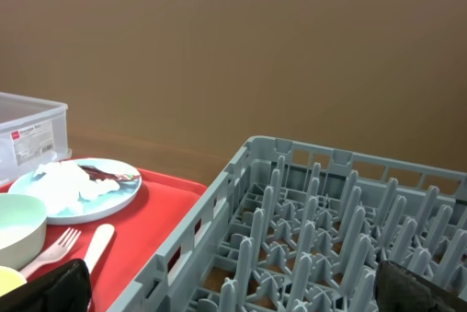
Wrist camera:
the fork at (58, 249) camera distance (inches): 14
fingertip-to-fork at (58, 249) lateral offset (inches; use signs: + is right): -8
